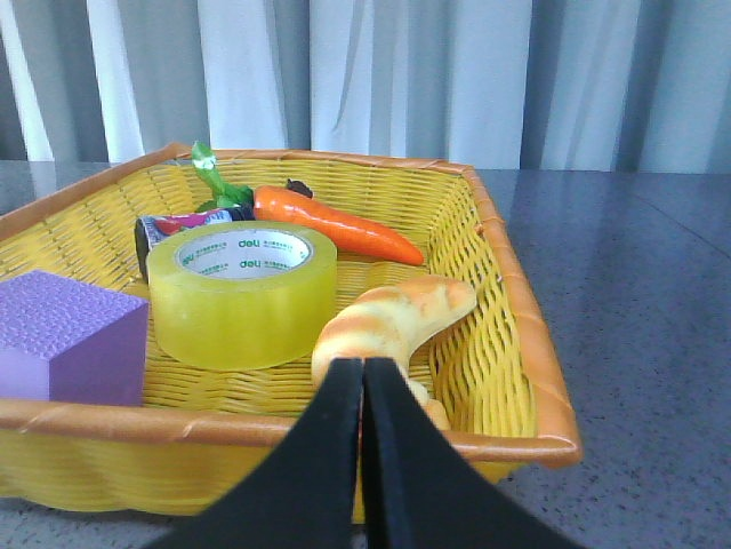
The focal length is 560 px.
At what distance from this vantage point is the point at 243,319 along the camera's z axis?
0.293m

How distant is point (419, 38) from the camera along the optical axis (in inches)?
27.41

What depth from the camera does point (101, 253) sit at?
38.2 centimetres

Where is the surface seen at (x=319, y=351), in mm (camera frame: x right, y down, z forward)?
(-20, 42, 260)

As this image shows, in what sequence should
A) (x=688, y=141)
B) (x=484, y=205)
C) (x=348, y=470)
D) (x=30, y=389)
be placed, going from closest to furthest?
(x=348, y=470), (x=30, y=389), (x=484, y=205), (x=688, y=141)

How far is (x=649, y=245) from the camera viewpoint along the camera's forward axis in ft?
1.668

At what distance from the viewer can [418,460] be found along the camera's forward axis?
7.6 cm

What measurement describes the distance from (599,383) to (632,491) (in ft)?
0.261

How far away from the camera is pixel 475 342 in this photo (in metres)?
0.266

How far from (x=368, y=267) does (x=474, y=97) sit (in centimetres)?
36.7

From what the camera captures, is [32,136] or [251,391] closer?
[251,391]

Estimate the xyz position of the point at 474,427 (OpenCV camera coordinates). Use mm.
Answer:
(45, 65, 223)

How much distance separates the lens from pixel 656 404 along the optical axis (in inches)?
11.79

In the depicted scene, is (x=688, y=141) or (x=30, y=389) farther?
(x=688, y=141)

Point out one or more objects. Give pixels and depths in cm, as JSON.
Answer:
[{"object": "purple block", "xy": [69, 337], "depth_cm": 21.9}, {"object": "yellow basket", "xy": [513, 309], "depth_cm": 25.1}, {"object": "small can", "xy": [171, 230], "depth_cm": 38.3}, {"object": "orange toy carrot", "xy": [338, 223], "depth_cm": 43.2}]

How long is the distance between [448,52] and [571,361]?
48.6cm

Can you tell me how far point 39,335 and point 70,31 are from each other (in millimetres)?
616

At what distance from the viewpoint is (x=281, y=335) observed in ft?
0.998
